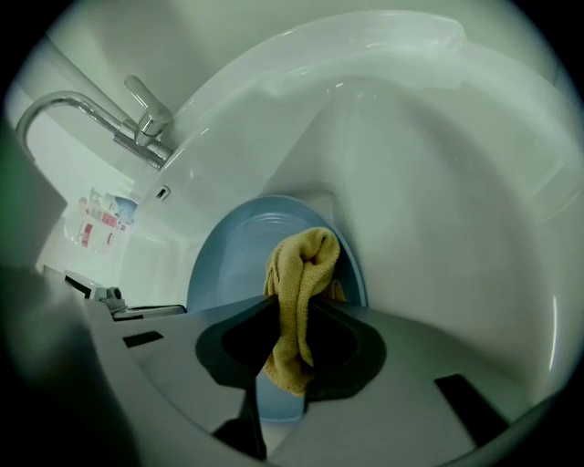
Find the depth of the surface at (310, 198). Measure in inches. Round it. Answer: 6 inches.
What's the distance from my viewpoint to the surface at (286, 304)? Measure in inches. Round it. Answer: 4 inches.
What's the depth of the surface at (297, 316) in this frame? Measure in inches. Round it. Answer: 4 inches.
Depth reading at the surface at (278, 141)? Measure in inches. Round it. Answer: 4 inches.
